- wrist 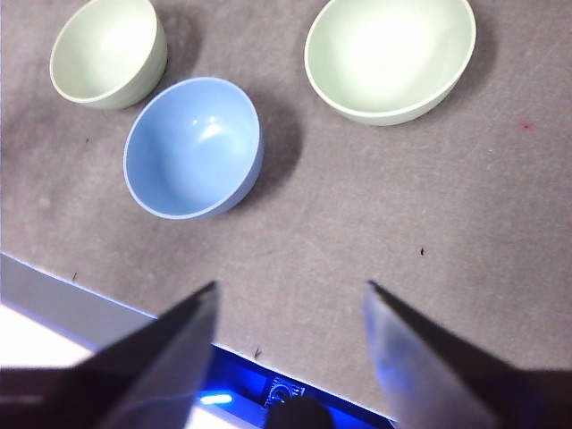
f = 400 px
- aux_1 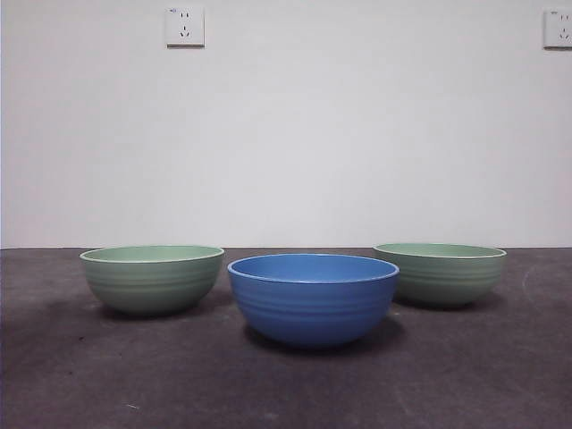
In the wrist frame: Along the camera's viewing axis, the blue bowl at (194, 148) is 42.4 centimeters out.
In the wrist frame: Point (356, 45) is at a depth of 39.4 centimeters.
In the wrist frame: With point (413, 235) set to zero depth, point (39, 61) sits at 20.5 centimeters.
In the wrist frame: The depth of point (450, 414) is 7.9 centimeters.
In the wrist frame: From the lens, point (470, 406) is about 7.2 centimeters away.
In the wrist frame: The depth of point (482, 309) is 30.7 centimeters.
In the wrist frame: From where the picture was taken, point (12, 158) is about 50.4 centimeters away.
